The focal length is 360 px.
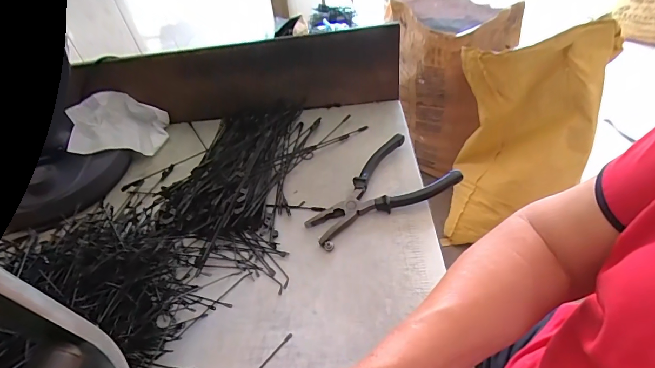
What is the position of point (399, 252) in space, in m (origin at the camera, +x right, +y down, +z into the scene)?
(0.073, 0.070, 0.364)

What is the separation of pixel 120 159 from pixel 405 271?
40.3 cm

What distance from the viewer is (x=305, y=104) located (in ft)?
1.781

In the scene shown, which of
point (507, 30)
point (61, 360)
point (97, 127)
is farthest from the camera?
point (507, 30)

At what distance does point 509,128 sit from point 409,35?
15.95 inches

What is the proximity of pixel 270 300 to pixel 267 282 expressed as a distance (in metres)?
0.019

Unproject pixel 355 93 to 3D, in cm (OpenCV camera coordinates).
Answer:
(4.2, -13.9, 54.2)

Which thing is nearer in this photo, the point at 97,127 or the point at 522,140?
the point at 97,127

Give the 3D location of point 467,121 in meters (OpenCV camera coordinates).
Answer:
(0.484, -0.216, 1.233)

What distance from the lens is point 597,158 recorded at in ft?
5.228

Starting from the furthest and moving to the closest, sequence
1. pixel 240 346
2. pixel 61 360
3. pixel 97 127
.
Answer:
pixel 97 127 > pixel 240 346 > pixel 61 360

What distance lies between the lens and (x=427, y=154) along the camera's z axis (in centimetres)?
136.0

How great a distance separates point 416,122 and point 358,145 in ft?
2.701

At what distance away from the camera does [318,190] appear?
0.435 m

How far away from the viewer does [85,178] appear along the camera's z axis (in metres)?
0.460

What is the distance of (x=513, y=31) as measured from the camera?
103.9 cm

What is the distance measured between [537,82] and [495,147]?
0.301 m

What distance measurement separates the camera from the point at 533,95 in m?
0.845

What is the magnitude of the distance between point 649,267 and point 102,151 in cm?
56.3

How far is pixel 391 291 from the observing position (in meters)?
0.335

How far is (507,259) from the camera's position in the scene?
0.880 feet

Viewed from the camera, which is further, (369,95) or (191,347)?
(369,95)

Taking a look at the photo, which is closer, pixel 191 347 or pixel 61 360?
pixel 61 360
